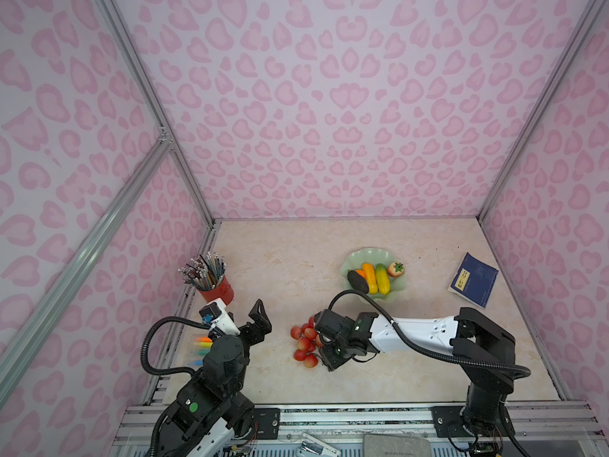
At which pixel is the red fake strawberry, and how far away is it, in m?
(396, 269), 0.964 m
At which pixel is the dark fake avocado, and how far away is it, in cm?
(354, 278), 96.5 cm
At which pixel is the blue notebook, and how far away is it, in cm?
(474, 279), 102.5 cm
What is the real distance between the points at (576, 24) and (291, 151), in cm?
86.8
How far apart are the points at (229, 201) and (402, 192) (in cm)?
72.3
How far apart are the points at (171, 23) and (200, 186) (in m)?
0.534
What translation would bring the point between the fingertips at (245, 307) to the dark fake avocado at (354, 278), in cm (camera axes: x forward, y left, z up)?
23.4, -29.9, 4.6
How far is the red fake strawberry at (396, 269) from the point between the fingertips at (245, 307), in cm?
50.4
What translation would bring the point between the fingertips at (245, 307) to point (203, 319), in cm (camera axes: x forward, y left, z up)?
-14.9, 4.1, 0.8
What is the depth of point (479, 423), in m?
0.643
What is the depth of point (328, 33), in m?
0.776
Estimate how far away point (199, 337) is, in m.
0.899
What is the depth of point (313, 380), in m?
0.821
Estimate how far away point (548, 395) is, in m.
0.798
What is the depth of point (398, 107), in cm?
92.0
